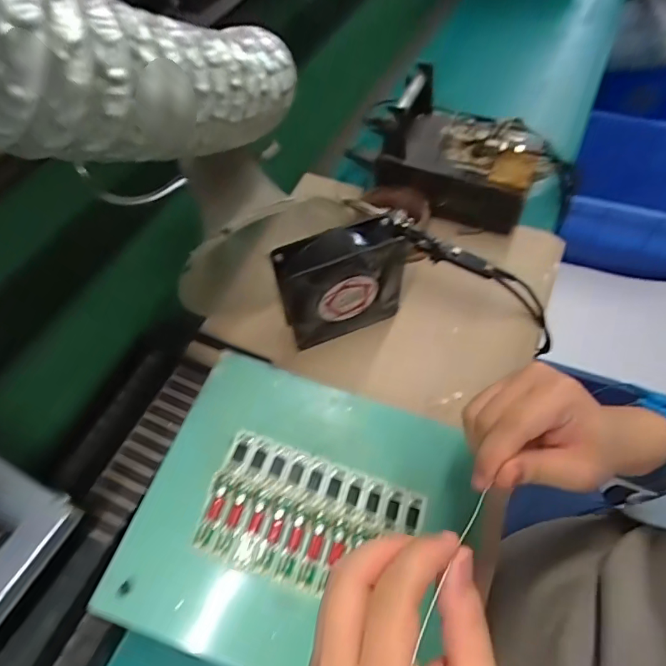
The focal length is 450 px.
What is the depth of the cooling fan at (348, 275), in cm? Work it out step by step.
Opposite edges: (280, 298), (410, 250)
True size ≈ 13.8 cm
Size in pixels = √((410 - 280)² + (298 - 250)²) = 139 px
Depth = focal length · true size / size in pixels = 450 · 13.8 / 139 = 44.7 cm
